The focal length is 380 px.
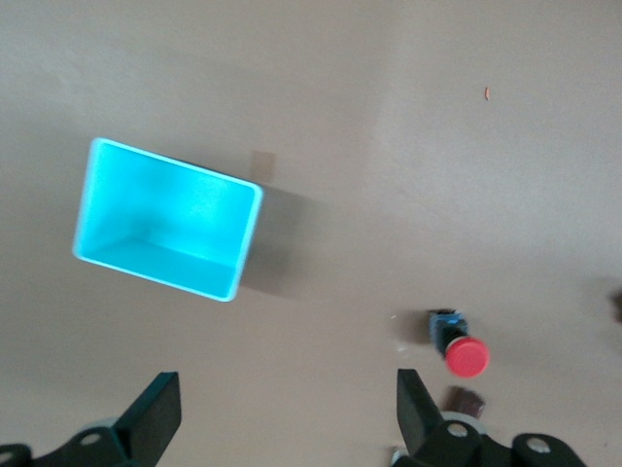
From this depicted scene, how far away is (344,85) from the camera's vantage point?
36.1 centimetres

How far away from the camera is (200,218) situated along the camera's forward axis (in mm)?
391

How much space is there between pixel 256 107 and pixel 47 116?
21.1 cm

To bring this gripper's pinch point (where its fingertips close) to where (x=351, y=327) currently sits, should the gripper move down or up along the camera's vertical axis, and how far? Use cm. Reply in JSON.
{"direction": "down", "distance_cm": 3.5}

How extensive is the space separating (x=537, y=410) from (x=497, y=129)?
31.5cm

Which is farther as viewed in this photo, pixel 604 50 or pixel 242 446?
pixel 242 446

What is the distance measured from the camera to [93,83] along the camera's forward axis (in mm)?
367

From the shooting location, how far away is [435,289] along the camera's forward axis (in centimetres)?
39.9

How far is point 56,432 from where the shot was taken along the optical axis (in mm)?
447

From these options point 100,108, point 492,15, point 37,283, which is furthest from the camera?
point 37,283

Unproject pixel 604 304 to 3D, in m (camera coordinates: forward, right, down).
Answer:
(0.396, 0.309, 0.070)

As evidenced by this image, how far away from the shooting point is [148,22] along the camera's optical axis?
13.94 inches

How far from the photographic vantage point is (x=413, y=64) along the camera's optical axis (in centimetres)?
35.5

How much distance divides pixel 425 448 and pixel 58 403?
494mm

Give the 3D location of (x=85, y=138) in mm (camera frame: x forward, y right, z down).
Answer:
(378, -232, -100)

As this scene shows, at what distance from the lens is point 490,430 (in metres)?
0.431

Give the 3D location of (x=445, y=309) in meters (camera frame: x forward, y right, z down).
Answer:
(0.404, 0.141, 0.077)

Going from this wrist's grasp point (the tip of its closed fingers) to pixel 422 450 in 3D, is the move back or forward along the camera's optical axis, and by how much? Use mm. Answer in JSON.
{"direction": "back", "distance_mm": 69}

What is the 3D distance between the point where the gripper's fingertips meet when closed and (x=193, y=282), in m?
0.208

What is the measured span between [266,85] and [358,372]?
318 mm

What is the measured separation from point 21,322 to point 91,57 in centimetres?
29.8

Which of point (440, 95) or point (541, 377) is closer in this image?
point (440, 95)

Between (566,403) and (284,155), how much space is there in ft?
1.363

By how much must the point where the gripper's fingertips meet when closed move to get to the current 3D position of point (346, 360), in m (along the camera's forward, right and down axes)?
(0.255, 0.046, 0.074)

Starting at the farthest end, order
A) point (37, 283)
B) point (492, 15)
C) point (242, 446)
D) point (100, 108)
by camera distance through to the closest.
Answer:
point (242, 446) → point (37, 283) → point (100, 108) → point (492, 15)

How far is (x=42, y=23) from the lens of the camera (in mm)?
357

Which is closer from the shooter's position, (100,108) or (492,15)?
(492,15)
